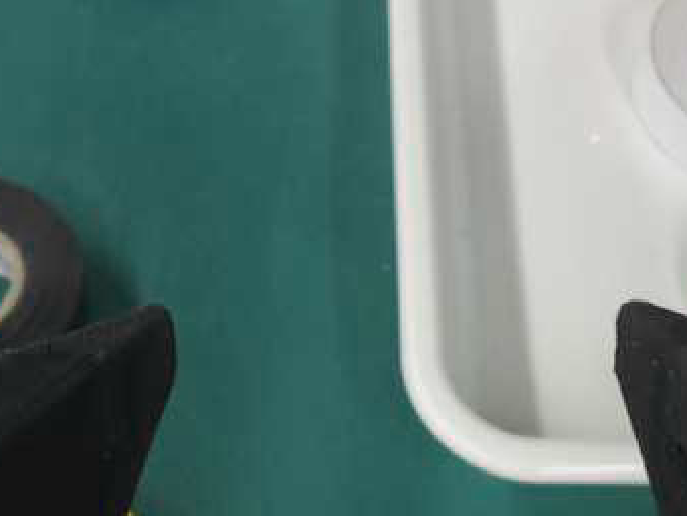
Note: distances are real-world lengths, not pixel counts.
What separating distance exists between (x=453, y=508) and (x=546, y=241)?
3.54 inches

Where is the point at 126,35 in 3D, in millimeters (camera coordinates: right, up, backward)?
(-68, 69, -417)

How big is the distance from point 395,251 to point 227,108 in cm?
7.1

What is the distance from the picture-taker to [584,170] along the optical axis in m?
0.40

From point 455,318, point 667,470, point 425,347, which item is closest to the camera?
point 667,470

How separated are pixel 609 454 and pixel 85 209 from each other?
16.6 cm

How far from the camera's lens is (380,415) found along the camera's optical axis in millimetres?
350

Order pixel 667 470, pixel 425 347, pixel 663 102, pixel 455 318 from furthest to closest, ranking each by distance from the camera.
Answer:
1. pixel 663 102
2. pixel 455 318
3. pixel 425 347
4. pixel 667 470

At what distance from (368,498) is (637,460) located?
0.236 ft

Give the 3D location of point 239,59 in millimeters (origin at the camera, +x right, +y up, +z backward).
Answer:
(-32, 62, -415)

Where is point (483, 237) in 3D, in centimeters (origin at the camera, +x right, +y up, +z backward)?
(4.1, 0.6, -38.2)

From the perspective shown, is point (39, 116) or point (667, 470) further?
point (39, 116)

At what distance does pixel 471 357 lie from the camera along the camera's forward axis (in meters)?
0.36

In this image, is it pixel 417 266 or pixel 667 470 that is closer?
pixel 667 470

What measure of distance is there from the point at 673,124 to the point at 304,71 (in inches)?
4.55

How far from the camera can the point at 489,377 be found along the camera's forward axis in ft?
1.17

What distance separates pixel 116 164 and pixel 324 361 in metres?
0.09

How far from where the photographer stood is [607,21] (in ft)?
1.43

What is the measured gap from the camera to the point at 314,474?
1.113 feet

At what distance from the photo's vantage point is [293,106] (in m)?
0.41

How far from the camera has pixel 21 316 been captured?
0.34 metres

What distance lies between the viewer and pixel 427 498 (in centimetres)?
33.8

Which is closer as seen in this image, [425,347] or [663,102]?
[425,347]
